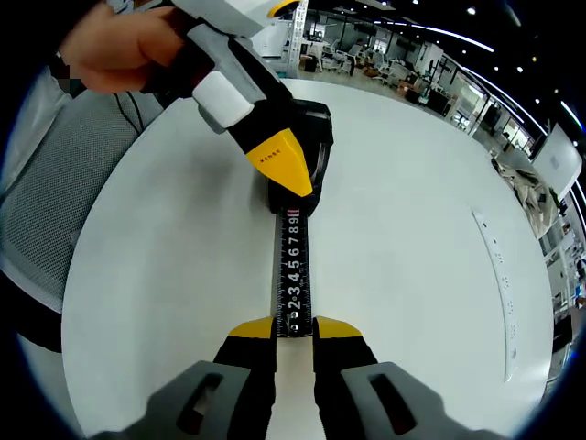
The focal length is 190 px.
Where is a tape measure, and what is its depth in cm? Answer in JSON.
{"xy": [294, 289], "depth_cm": 12.4}
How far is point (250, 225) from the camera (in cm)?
16.4
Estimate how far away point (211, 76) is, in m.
0.067
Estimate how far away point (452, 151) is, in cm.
33.1
